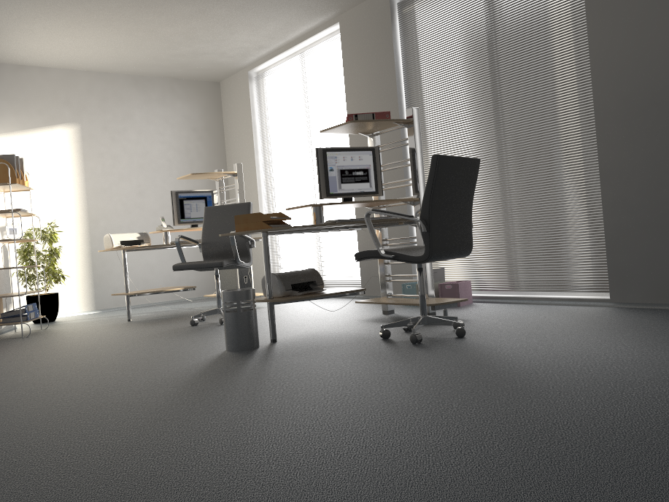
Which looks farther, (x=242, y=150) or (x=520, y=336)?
(x=242, y=150)

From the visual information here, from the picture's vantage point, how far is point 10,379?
3.63m

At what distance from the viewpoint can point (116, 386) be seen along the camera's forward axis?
316cm

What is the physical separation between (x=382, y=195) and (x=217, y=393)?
250 centimetres

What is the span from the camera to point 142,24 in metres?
6.55

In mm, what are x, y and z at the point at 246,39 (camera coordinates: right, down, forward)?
(-1003, -2399, 7309)

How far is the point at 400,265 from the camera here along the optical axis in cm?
630

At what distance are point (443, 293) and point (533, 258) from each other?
78 cm

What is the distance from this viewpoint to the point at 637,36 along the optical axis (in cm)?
426

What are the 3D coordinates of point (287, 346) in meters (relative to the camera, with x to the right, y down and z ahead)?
(-0.29, 0.58, 3.95)

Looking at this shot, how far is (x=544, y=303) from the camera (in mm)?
4972

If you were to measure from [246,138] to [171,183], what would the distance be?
1159 millimetres

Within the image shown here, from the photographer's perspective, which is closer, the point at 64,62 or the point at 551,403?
the point at 551,403

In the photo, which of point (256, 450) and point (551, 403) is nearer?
point (256, 450)

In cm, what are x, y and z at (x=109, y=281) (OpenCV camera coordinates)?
(-280, 38, 804)

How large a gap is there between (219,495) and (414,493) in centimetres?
49

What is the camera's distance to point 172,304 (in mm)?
8189

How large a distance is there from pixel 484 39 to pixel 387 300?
7.69 ft

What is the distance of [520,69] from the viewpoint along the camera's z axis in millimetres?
5094

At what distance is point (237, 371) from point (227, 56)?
553 cm

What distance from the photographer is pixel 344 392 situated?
8.66 ft

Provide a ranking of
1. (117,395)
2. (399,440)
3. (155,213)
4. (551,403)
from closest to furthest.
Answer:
(399,440), (551,403), (117,395), (155,213)

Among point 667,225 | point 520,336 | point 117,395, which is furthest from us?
point 667,225
